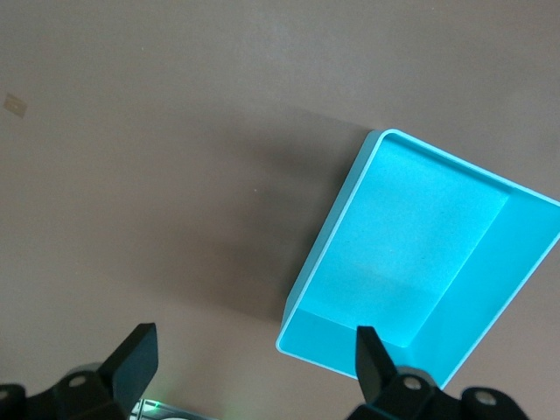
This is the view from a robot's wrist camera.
Please say if the bin at (421,253) is on the left or right of the tool.
right

In the approach direction, what's the distance between the fingertips and the bin at (421,253), in cm? Round it. Spell it out.
thirty-four centimetres

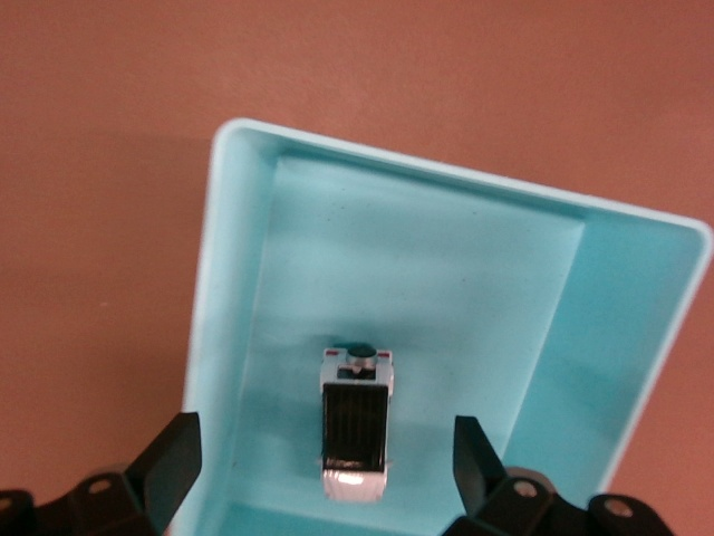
Please say if the jeep toy at (357,422) is on the left or right of the tool.
right

In the approach direction, what's the distance between the fingertips and the jeep toy at (357,422), in cm? Round it. Spell it out.
eleven centimetres

